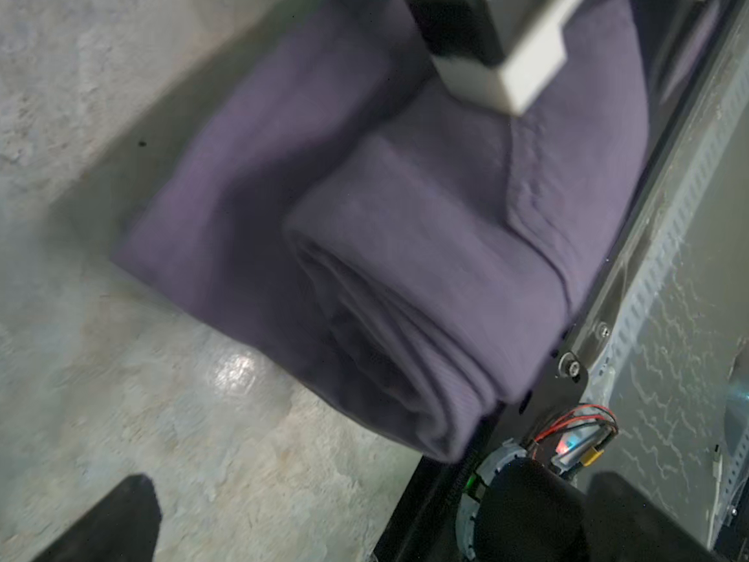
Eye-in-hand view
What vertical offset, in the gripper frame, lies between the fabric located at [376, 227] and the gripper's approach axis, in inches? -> Approximately 1.3 inches up.
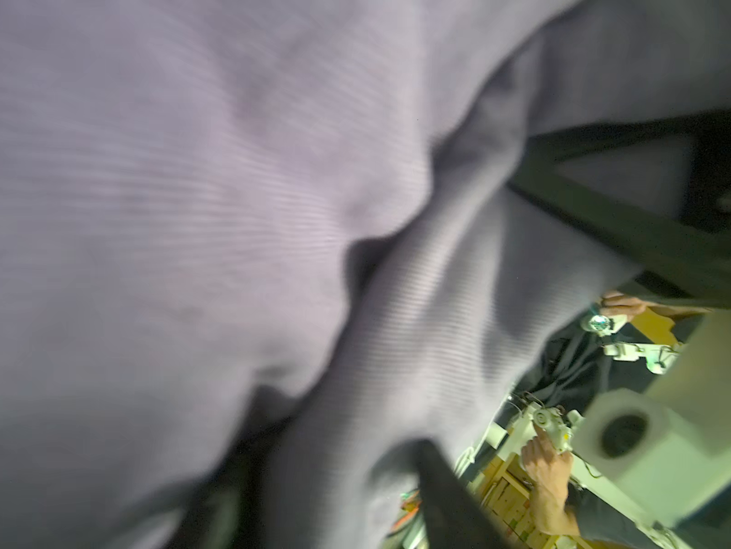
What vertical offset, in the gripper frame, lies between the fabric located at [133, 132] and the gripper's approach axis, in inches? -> Approximately 3.4 inches up.
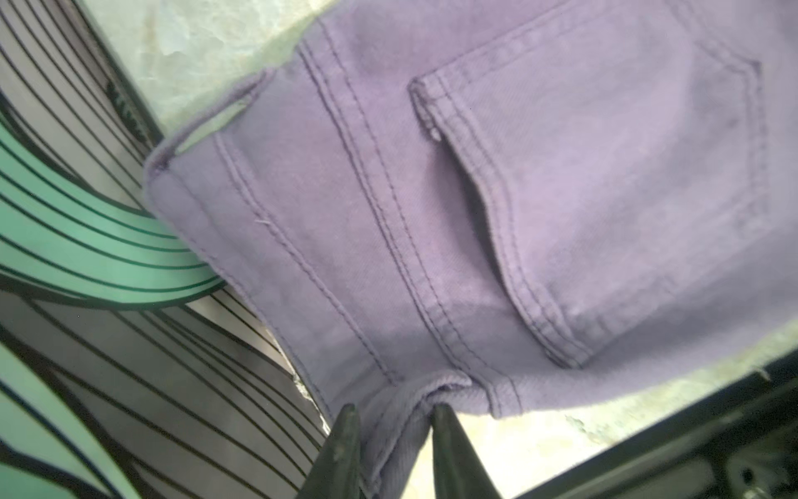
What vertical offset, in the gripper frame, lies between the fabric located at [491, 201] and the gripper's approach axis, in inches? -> Approximately 2.2 inches up.
